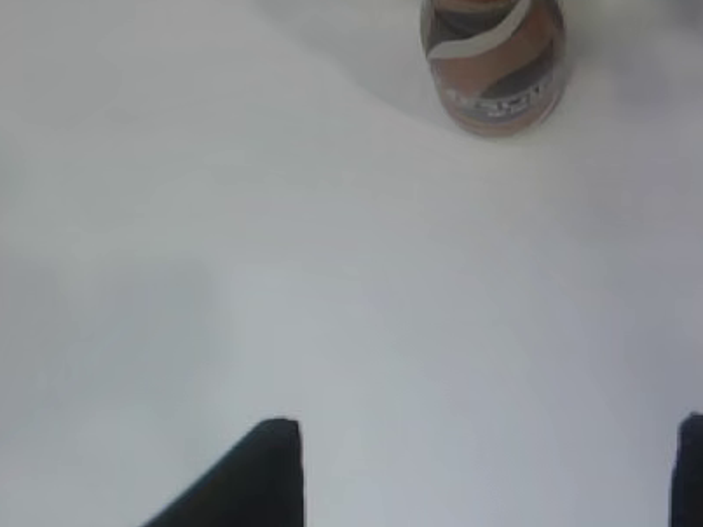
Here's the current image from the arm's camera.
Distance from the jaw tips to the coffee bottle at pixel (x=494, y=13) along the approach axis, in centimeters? 19.1
